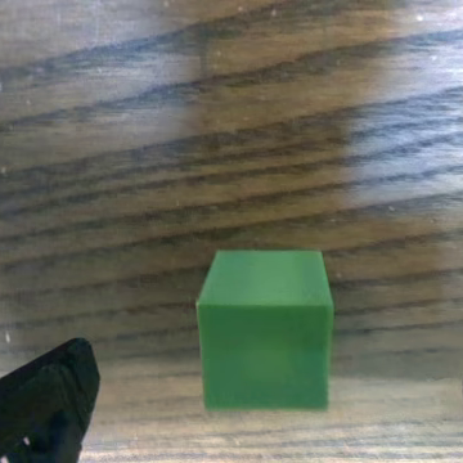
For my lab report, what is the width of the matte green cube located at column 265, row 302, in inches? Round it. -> 1 in or so.
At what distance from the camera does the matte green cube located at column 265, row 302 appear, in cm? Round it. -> Close to 8 cm.
